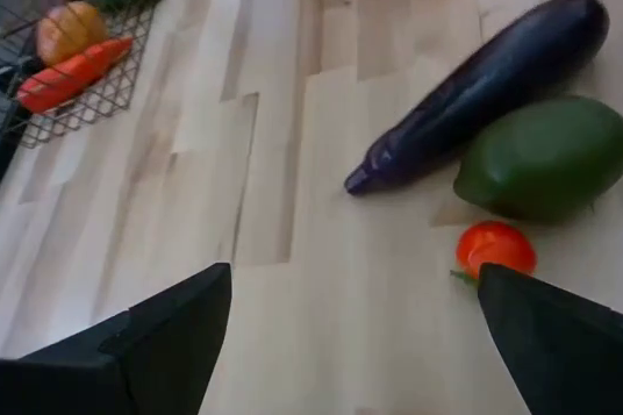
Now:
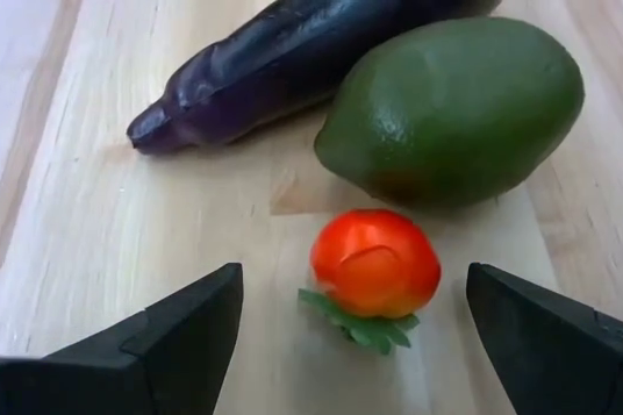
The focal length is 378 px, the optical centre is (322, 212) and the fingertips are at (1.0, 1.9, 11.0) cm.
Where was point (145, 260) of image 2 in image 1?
[361, 255]
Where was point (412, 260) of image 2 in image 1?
[514, 252]
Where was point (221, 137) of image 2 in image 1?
[397, 182]
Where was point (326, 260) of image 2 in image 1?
[463, 253]
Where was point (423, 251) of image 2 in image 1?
[523, 246]
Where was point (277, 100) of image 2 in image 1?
[429, 157]
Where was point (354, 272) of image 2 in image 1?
[479, 259]
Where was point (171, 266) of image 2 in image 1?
[375, 258]
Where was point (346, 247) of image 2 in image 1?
[474, 245]
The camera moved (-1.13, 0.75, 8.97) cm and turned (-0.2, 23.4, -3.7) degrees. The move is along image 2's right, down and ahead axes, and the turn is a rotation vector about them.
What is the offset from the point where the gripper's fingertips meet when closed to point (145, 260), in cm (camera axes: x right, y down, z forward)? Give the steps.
Match in image 1: (361, 255)
Lens distortion: small
Corrected for the turn = (361, 255) rotated by (0.2, -23.4, 3.7) degrees = (200, 253)
Disparity in x = 200 - 145 = 55 px
Pixels from centre = 200 - 322 = -122 px
Depth = (focal length · move right - pixels from centre · move ahead) / disparity = (378 · (-1.13) - (-122) · 8.97) / 55 = (-427.14 - (-1094.34)) / 55 = 667.2 / 55 = 12.1 cm
Right of the camera = (x - centre x) · depth / focal length = (145 - 322) · 12.1 / 378 = -5.7 cm
Down from the camera = (y - centre y) · depth / focal length = (260 - 212) · 12.1 / 378 = 1.5 cm
From the fingertips = (right, down, depth) - fingertips = (-5.7, 1.5, 12.1) - (1.0, 1.9, 11.0) = (-6.7, -0.4, 1.1) cm
If I closed now, would that point be between the fingertips? no
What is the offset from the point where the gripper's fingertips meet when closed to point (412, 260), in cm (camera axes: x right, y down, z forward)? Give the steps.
Match in image 1: (514, 252)
Lens distortion: small
Corrected for the turn = (514, 252) rotated by (0.2, -23.4, 3.7) degrees = (343, 253)
Disparity in x = 343 - 412 = -69 px
Pixels from centre = 343 - 322 = 21 px
Depth = (focal length · move right - pixels from centre · move ahead) / disparity = (378 · (-1.13) - 21 · 8.97) / (-69) = (-427.14 - 188.37) / (-69) = -615.51 / (-69) = 8.9 cm
Right of the camera = (x - centre x) · depth / focal length = (412 - 322) · 8.9 / 378 = 2.1 cm
Down from the camera = (y - centre y) · depth / focal length = (260 - 212) · 8.9 / 378 = 1.1 cm
From the fingertips = (right, down, depth) - fingertips = (2.1, 1.1, 8.9) - (1.0, 1.9, 11.0) = (1.1, -0.8, -2.1) cm
If I closed now, would that point be between the fingertips? maybe
